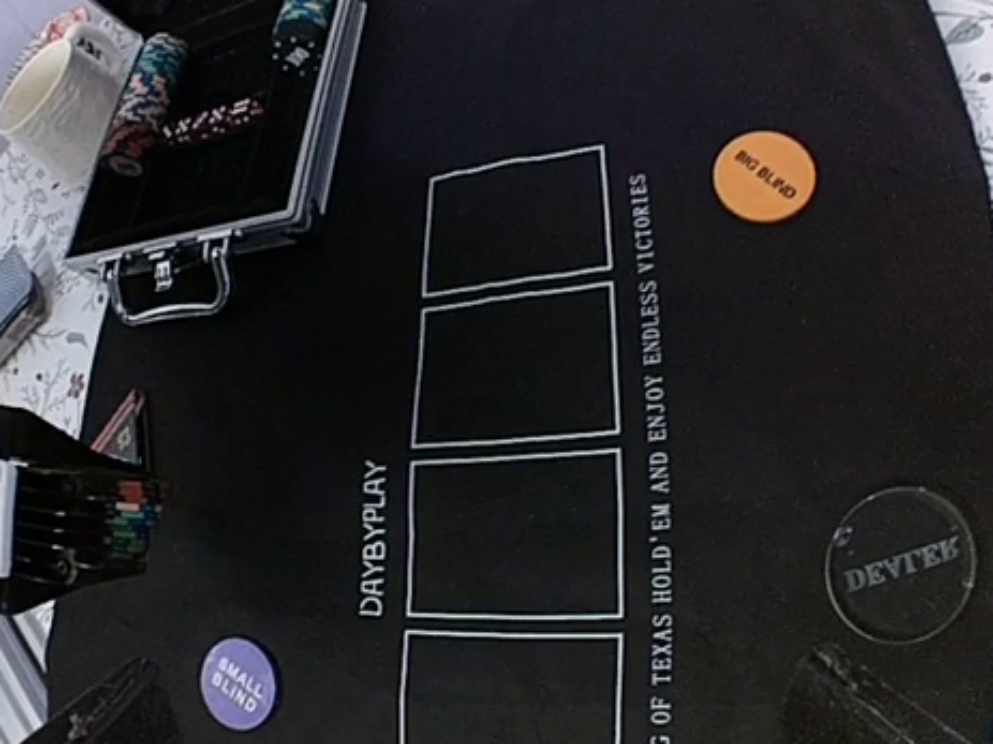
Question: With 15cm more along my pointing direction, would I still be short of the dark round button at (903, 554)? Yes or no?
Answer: No

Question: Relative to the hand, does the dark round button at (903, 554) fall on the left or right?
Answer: right

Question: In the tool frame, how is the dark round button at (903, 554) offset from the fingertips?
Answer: Right by 16.2cm, down by 8.9cm and forward by 11.3cm

